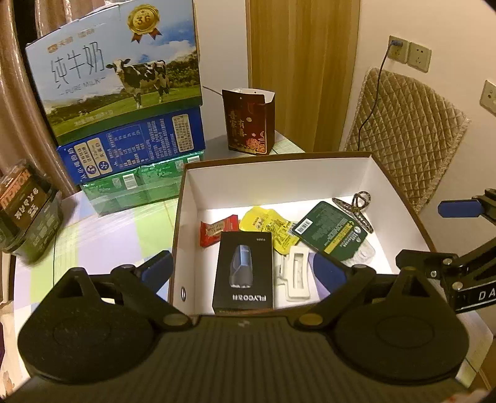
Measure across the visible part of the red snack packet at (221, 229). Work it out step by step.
Physical span ≈ 7.0 cm
Endpoints: (199, 235), (238, 226)
Span in the image = √((238 − 199)² + (235 − 226)²) = 40 px
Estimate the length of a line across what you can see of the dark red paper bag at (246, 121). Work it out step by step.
Physical span ≈ 11.5 cm
Endpoints: (225, 121), (274, 121)
Span in the image = 274 − 225 = 49 px
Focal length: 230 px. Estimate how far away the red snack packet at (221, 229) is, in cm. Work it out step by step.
Depth = focal length × physical span / span in the image = 230 × 7.0 / 40 = 40.2 cm
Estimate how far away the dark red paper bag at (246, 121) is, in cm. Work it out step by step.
Depth = focal length × physical span / span in the image = 230 × 11.5 / 49 = 54.0 cm
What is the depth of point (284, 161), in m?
0.38
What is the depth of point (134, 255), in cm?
38.1
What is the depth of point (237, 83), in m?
0.60
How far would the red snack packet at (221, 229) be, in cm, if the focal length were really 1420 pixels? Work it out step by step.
Depth = focal length × physical span / span in the image = 1420 × 7.0 / 40 = 248.5 cm
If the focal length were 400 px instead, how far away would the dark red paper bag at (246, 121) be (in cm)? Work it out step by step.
Depth = focal length × physical span / span in the image = 400 × 11.5 / 49 = 93.9 cm
